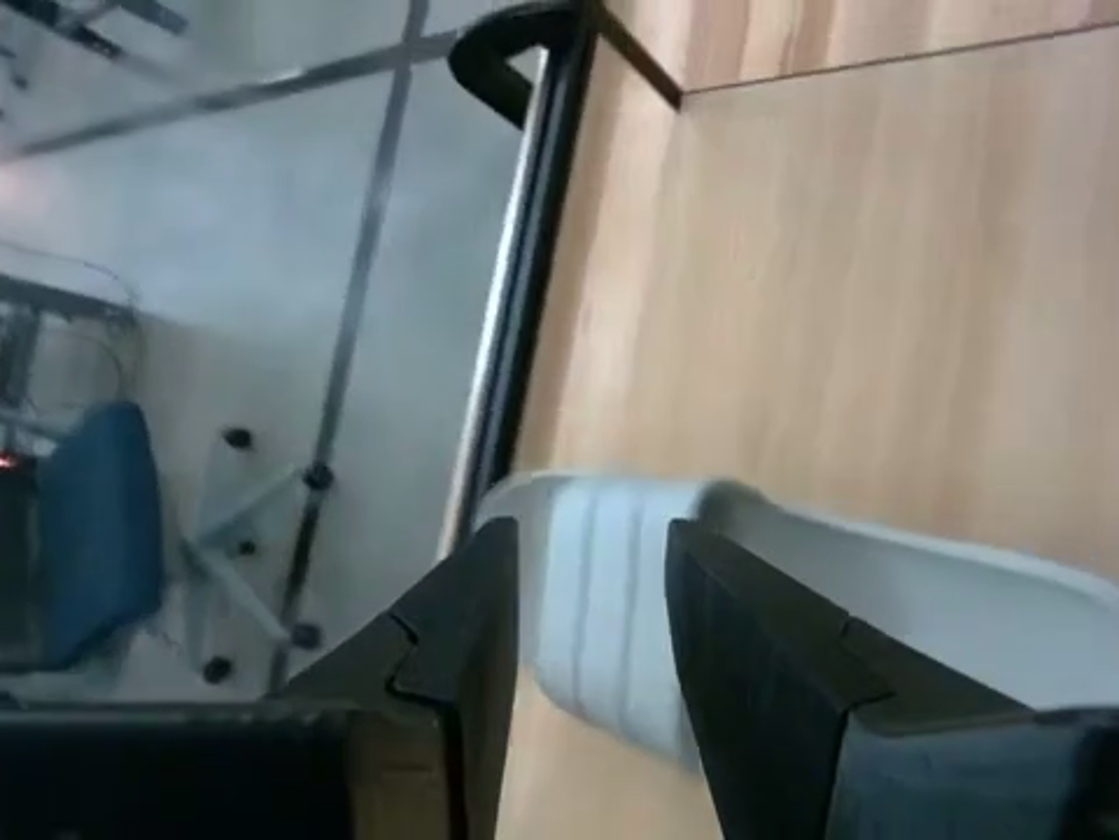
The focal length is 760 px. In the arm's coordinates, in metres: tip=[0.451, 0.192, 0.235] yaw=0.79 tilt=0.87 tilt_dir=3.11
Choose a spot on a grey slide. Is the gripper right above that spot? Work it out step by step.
Grey slide: pixel (975, 614)
Spot straight below the gripper: (912, 587)
Error right in the picture ~ 0.016 m
Error up in the picture ~ -0.009 m
Picture right, in the arm's axes = (cos(yaw), sin(yaw)) = (cos(0.79), sin(0.79)) = (0.704, 0.710)
Picture up, in the arm's axes = (-sin(yaw), cos(yaw)) = (-0.710, 0.704)
Move = error right * picture right + error up * picture up = 0.016 * (0.704, 0.710) + (-0.009) * (-0.710, 0.704) = (0.018, 0.005) m
Goal = tip + move = (0.451, 0.192) + (0.018, 0.005) = (0.469, 0.197) m
Distance to move = sqrt(0.018**2 + 0.005**2) = 0.019 m
Lined up (within 0.02 m)? 0.019 < 0.02, so yes
